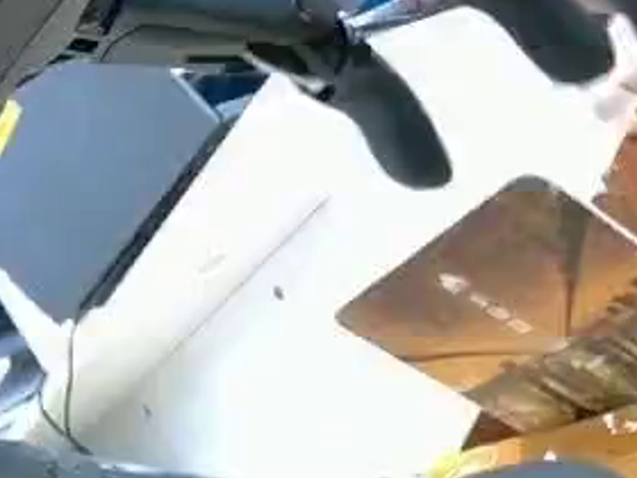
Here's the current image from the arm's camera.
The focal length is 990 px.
**Question:** distance the glossy picture-printed card at pixel (553, 299) and the point at (503, 319)
Answer in millimetres. Number only.
**Answer:** 9

**Question:** distance the point at (601, 240) and the point at (535, 356)
Answer in millimetres. Number only.
**Answer:** 26

**Question:** What depth would a depth sensor at the camera report for the glossy picture-printed card at pixel (553, 299), in millimetres? Number only.
**Answer:** 116

**Question:** Say which is more distant from the camera: the point at (601, 240) or the point at (449, 372).
**Answer:** point at (449, 372)

**Question:** Depth to the point at (535, 356), please. Answer in millimetres. Number only.
**Answer:** 126

**Question:** Say the depth of the point at (503, 319). Answer in millimetres. Number only.
**Answer:** 123

